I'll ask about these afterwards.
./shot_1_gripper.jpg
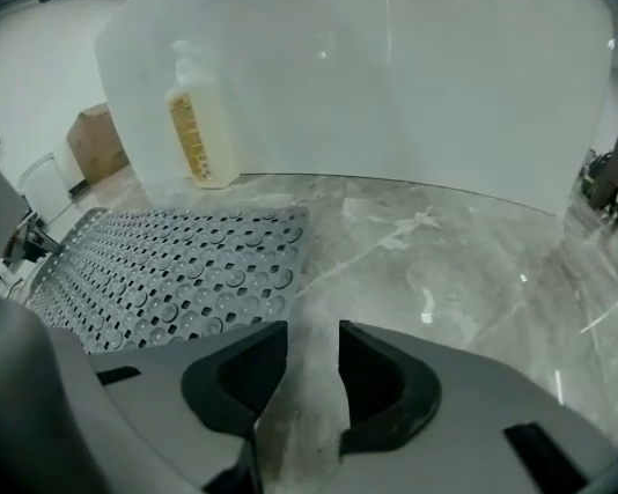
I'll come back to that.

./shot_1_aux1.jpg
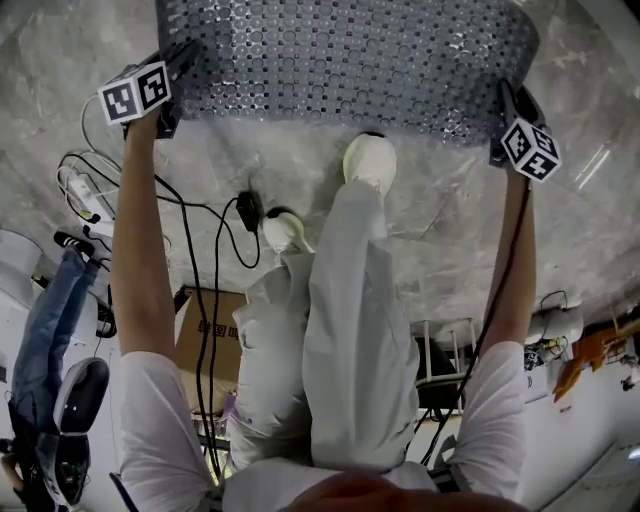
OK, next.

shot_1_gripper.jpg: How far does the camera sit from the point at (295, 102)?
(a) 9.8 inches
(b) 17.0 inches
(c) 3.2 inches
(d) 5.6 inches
a

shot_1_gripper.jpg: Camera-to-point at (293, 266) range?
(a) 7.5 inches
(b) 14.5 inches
a

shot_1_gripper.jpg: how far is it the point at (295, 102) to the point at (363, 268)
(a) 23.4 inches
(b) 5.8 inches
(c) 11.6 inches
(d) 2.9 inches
c

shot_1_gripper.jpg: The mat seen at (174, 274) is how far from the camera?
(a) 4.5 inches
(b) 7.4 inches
b

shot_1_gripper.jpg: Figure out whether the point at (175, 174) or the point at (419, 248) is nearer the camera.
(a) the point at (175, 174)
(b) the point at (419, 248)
b

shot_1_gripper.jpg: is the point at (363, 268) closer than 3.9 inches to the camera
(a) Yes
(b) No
b

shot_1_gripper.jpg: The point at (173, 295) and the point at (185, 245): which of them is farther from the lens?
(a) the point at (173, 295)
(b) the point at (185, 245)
b

